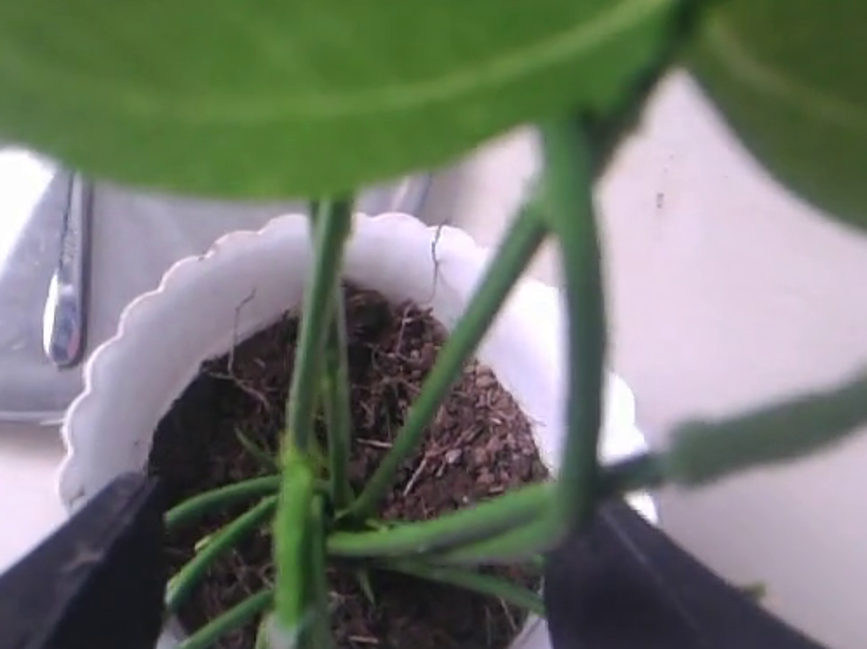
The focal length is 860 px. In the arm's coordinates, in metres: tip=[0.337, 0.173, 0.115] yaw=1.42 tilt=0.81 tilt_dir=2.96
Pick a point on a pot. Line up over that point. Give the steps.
Pot: pixel (157, 345)
Going straight down, the gripper lands at: (341, 601)
Offset right in the picture ≈ -0.039 m
Offset up in the picture ≈ 0.047 m
Picture right, in the arm's axes = (cos(yaw), sin(yaw)) = (cos(1.42), sin(1.42)) = (0.150, 0.989)
Picture up, in the arm's axes = (-sin(yaw), cos(yaw)) = (-0.989, 0.150)
Move = offset right * picture right + offset up * picture up = -0.039 * (0.150, 0.989) + 0.047 * (-0.989, 0.150) = (-0.052, -0.032) m
New position = tip + move = (0.337, 0.173) + (-0.052, -0.032) = (0.285, 0.141) m
Length of the move = sqrt((-0.052)^2 + (-0.032)^2) = 0.061 m
Lined up before the move (within 0.02 m)? 0.061 >= 0.02, so no
